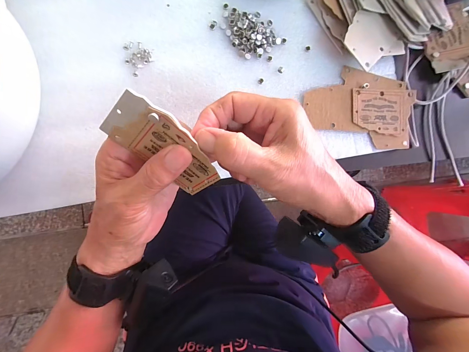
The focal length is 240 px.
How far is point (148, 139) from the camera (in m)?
0.169
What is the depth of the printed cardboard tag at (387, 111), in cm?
28.8
